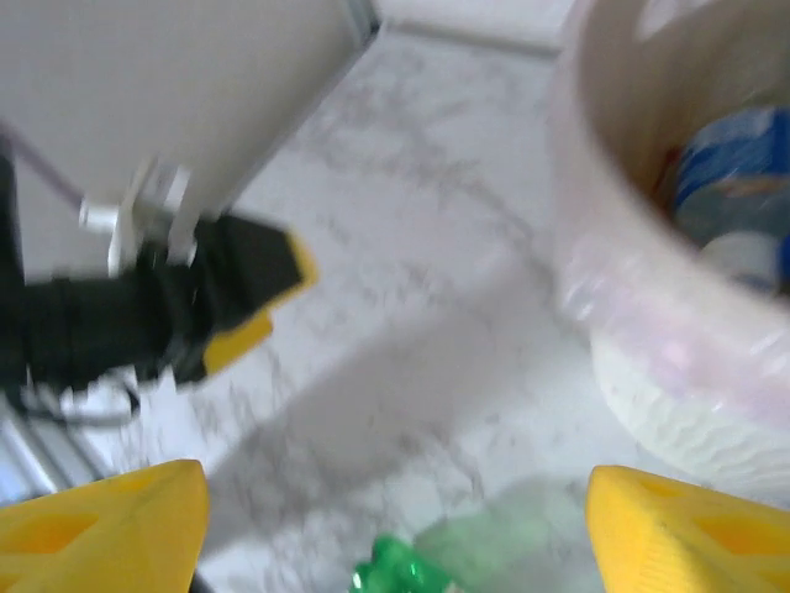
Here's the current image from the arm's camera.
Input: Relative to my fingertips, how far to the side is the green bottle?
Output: Maybe 0.1 cm left.
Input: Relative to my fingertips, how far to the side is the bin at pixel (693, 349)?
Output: Maybe 8.9 cm right.
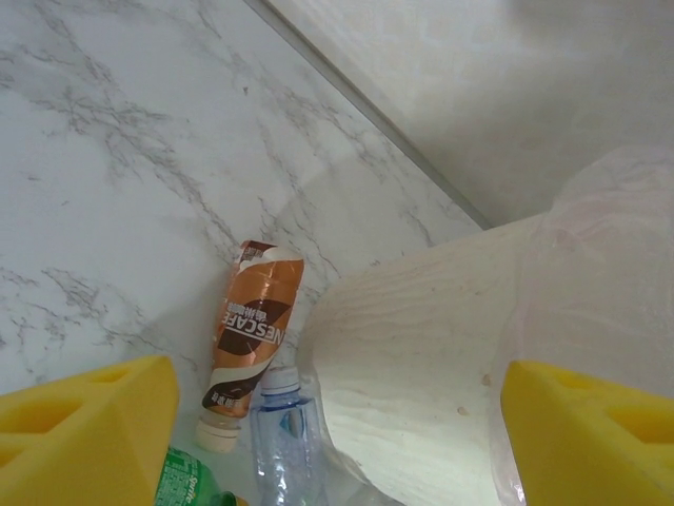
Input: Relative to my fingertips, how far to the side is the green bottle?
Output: Maybe 9.8 cm left.
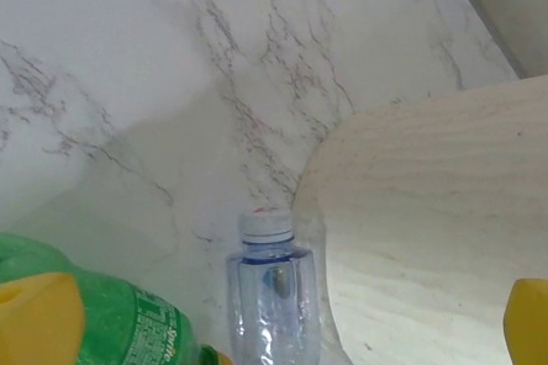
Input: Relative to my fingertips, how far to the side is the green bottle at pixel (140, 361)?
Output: Maybe 7.2 cm left.
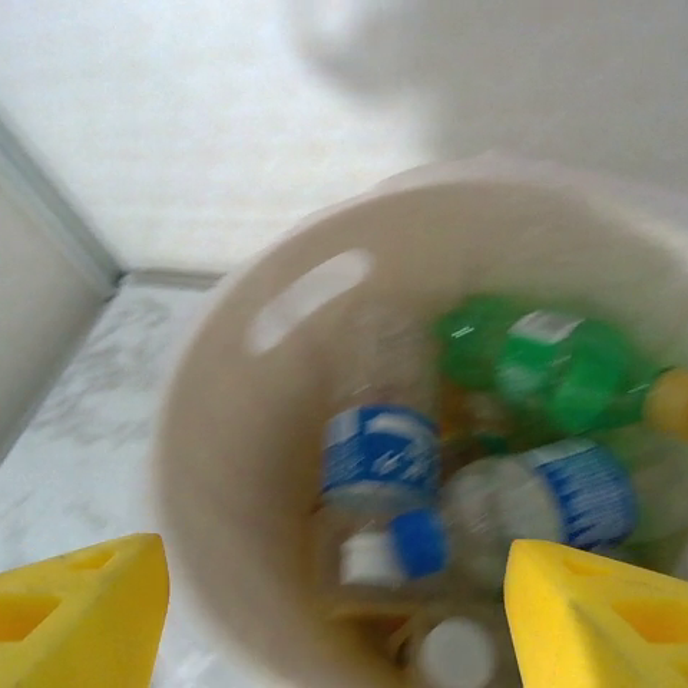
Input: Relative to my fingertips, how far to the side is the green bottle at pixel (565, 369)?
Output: Maybe 11.2 cm right.
